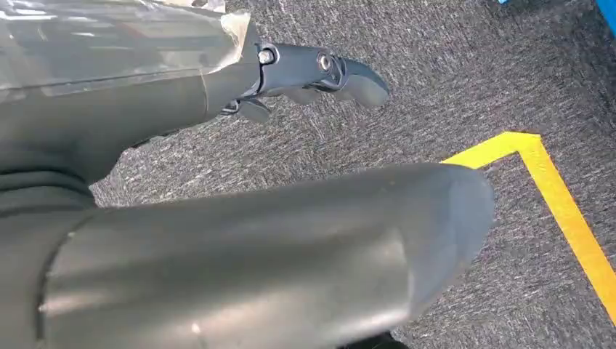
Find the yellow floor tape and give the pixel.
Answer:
[558,203]

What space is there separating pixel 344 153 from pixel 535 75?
1.074 feet

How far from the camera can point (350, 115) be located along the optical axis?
540 mm

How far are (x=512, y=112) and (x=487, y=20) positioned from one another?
15.4 cm

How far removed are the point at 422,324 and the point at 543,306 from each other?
0.645 ft

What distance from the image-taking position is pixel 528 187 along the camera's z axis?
500mm

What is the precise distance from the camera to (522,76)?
19.42 inches

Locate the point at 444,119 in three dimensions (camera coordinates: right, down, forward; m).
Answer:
(0.218, -0.094, 0.516)

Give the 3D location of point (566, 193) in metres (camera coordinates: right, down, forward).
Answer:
(0.405, 0.028, 0.493)

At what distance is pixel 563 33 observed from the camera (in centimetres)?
48.1

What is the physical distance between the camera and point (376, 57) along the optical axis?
527 mm

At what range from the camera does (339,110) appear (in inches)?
21.34

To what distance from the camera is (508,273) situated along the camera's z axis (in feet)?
1.679

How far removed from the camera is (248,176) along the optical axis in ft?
1.891

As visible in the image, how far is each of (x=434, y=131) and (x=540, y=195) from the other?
19.8 cm
